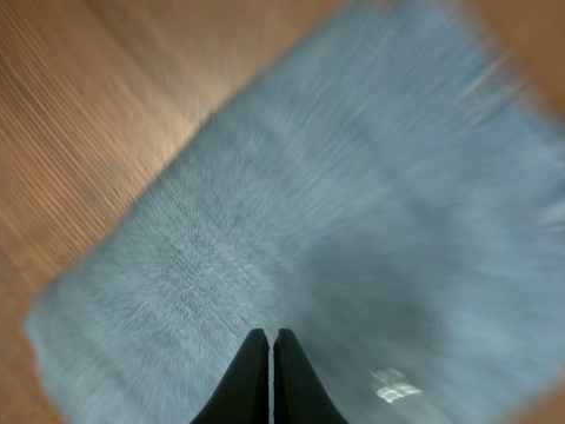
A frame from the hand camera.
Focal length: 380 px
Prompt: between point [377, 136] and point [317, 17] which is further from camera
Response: Point [317, 17].

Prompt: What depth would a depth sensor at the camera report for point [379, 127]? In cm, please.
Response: 17 cm.

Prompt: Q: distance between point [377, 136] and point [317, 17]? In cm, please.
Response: 8 cm.

